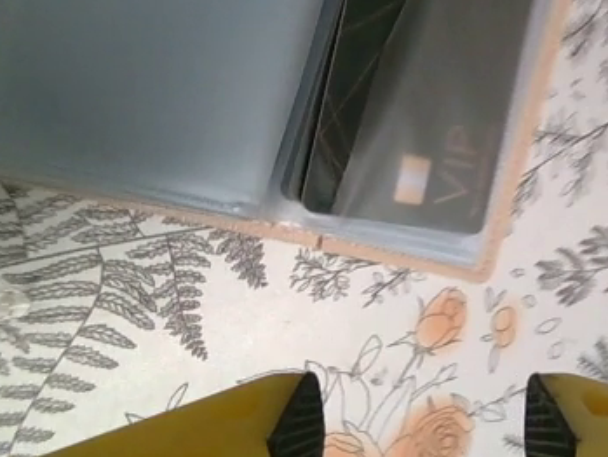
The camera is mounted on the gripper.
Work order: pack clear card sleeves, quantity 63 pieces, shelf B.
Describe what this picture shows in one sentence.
An open tan-edged card holder with clear plastic sleeves and a dark card inside lies on a white surface printed with ferns and flowers, with yellow and black gripper fingers at the bottom of the view.
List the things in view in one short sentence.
A tan-edged card holder, a dark card in a clear sleeve, a botanical-print surface and two yellow and black gripper fingers are in view.
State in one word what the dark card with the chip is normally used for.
Payment
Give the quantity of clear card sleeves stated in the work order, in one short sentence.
The work order calls for 63 pieces.
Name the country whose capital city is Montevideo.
Uruguay
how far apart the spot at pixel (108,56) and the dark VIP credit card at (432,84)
7.3 centimetres
